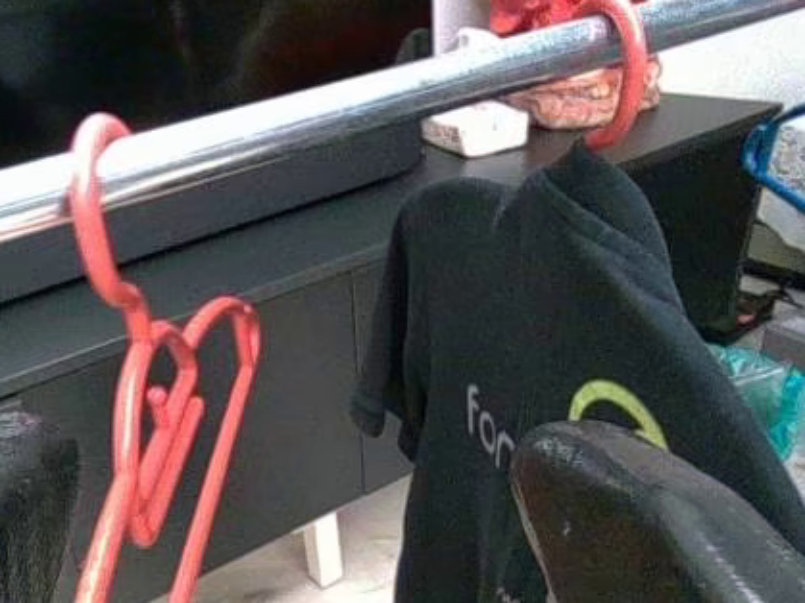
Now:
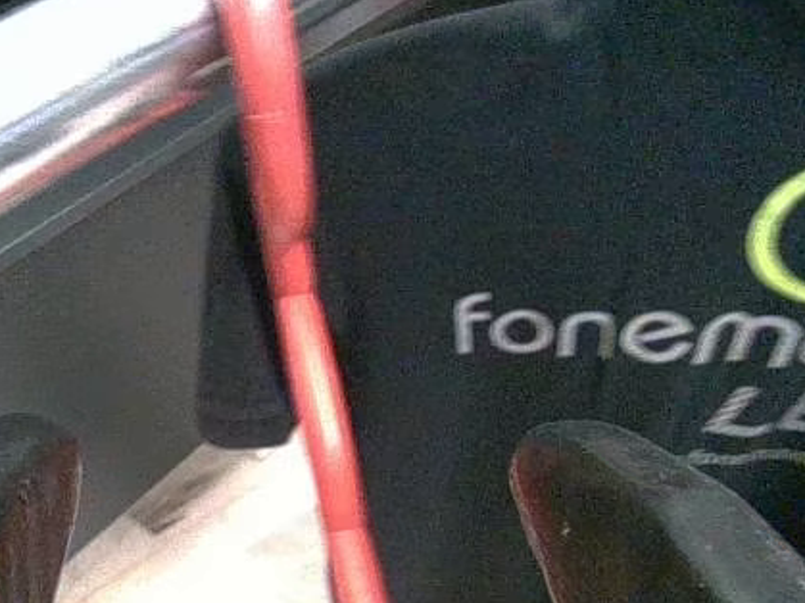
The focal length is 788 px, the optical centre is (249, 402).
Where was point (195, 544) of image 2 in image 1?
out of view
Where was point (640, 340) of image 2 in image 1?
hidden
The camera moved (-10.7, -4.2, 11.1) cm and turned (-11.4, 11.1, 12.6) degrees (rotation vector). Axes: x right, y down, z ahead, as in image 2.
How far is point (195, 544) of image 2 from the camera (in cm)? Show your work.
Match in image 1: out of view, so can't triangulate
Depth by eye ~ 100.6 cm
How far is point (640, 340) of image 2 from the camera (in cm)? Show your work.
Match in image 1: hidden, so can't triangulate
Depth by eye ~ 32.0 cm
